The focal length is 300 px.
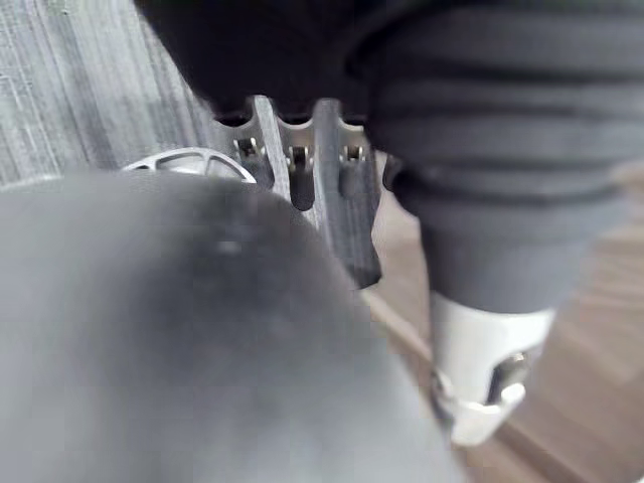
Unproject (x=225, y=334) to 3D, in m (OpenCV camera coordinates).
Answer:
(-0.021, 0.017, 0.061)

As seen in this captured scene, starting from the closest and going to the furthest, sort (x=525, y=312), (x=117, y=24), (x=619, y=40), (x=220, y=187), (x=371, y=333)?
(x=619, y=40) < (x=525, y=312) < (x=371, y=333) < (x=220, y=187) < (x=117, y=24)

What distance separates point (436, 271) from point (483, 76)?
0.112ft

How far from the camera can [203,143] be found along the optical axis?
1.737 ft

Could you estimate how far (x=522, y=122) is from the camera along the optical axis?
0.039m

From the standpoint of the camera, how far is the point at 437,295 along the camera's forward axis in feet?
0.204

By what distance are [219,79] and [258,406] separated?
0.213ft

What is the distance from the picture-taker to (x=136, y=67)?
18.74 inches

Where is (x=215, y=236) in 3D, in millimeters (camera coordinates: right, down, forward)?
(-31, -4, 82)

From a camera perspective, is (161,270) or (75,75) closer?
(161,270)

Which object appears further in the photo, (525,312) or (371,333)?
(371,333)

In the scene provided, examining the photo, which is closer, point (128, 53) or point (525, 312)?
point (525, 312)

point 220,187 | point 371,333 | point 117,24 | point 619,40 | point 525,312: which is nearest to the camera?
point 619,40

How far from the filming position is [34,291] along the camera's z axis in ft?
0.200

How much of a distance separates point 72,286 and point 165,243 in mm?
20

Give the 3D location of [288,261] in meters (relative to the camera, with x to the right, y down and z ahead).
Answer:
(-0.012, 0.003, 0.084)

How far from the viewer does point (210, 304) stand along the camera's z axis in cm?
6.5

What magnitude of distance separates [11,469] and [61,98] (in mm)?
605

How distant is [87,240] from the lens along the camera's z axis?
0.071m

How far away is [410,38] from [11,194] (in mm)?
111

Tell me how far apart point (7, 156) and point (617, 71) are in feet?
2.231

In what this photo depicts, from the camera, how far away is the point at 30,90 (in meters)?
0.443

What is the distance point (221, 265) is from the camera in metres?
0.076
